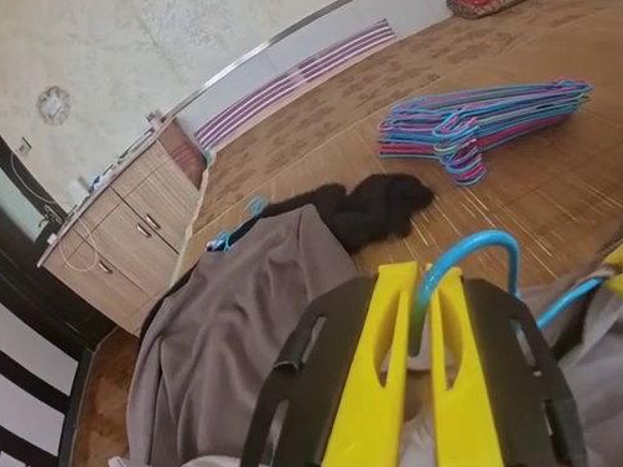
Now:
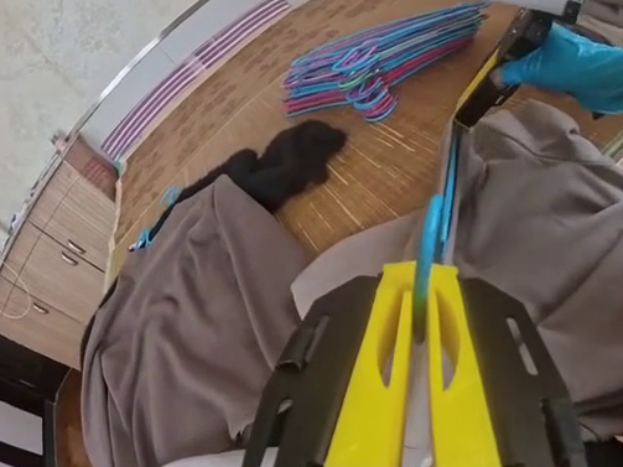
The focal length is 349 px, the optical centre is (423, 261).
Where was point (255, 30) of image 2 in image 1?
[359, 54]
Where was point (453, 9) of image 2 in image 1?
[555, 86]
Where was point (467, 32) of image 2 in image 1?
[566, 109]
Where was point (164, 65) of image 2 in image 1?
[267, 71]
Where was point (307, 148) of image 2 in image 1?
[395, 202]
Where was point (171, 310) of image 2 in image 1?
[239, 321]
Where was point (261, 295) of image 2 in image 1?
hidden
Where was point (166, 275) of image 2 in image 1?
[240, 286]
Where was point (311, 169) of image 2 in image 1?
[395, 221]
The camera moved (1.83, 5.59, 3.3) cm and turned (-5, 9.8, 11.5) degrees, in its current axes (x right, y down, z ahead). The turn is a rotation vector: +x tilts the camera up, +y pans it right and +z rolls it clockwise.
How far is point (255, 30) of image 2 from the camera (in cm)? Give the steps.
Same point in image 1: (359, 54)
Lens distortion: too large to triangulate
Depth ≈ 152.4 cm
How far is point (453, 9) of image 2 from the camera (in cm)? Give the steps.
Same point in image 1: (555, 86)
Lens distortion: too large to triangulate
Depth ≈ 56.0 cm
